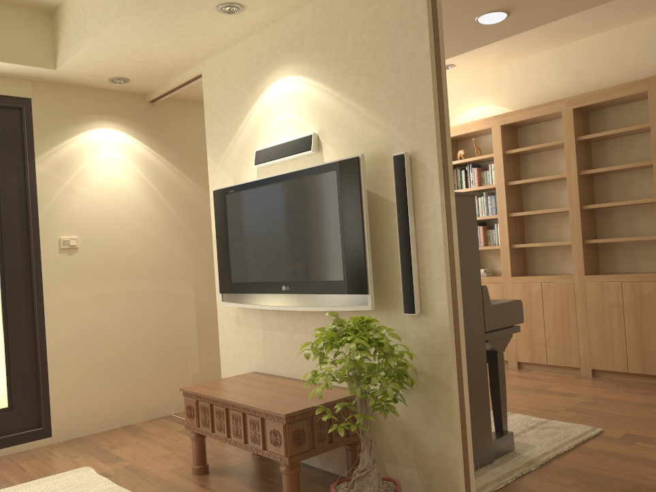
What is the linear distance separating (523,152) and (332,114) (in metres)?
3.15

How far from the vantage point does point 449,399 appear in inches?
107

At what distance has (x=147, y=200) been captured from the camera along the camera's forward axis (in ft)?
15.8

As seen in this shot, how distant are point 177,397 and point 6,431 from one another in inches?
50.1

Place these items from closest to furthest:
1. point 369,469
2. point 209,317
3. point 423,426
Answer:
point 369,469, point 423,426, point 209,317

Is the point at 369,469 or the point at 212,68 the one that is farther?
the point at 212,68

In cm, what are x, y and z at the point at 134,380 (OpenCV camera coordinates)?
(-151, 105, 468)

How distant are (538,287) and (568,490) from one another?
2.89 m

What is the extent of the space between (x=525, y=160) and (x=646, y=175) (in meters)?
1.14

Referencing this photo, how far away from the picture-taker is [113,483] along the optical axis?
133 inches

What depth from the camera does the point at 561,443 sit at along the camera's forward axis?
3543 millimetres

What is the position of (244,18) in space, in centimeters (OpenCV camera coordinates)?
(-48, -131, 347)

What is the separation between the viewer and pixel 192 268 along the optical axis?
5072 mm

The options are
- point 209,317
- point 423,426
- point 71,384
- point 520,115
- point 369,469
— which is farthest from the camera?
point 520,115

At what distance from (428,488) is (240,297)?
1612mm

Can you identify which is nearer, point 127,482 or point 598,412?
point 127,482

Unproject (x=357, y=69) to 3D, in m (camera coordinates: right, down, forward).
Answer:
(0.15, -0.90, 3.07)

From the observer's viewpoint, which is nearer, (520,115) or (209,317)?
(209,317)

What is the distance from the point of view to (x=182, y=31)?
3.60m

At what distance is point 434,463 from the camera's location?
2.80m

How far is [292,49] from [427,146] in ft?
3.84

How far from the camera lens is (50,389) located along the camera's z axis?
14.0 ft

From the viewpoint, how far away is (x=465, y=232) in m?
3.24
